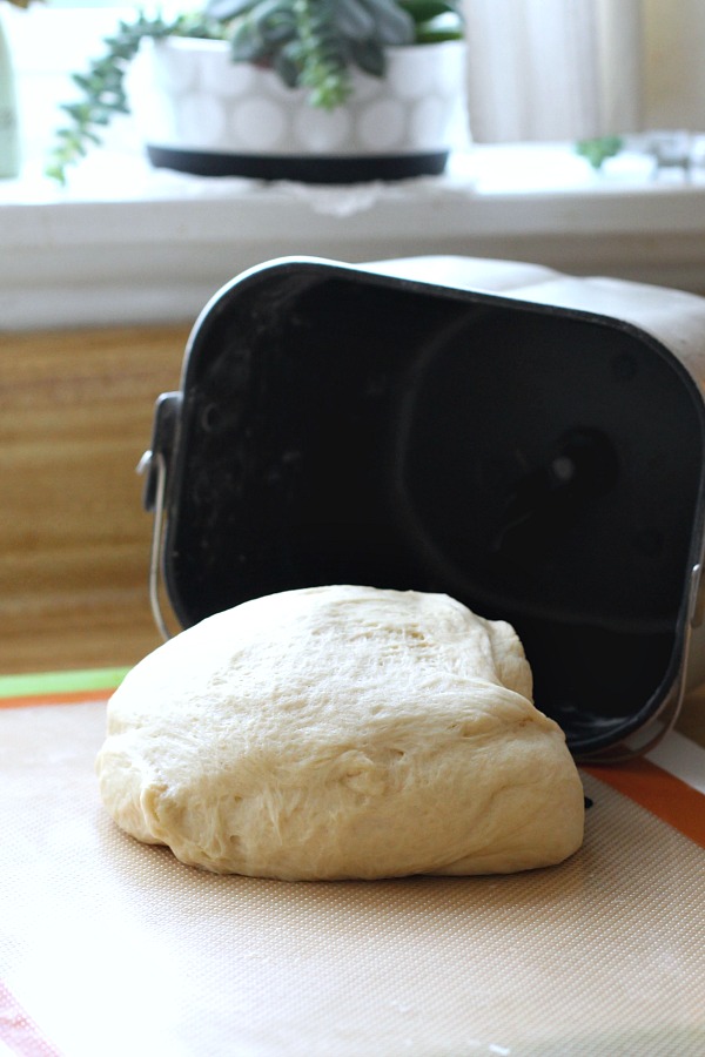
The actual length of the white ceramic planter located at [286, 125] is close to sixteen centimetres.
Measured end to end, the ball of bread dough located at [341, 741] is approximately seventeen centimetres.
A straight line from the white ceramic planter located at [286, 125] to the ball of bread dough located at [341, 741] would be thirty-six centimetres long.
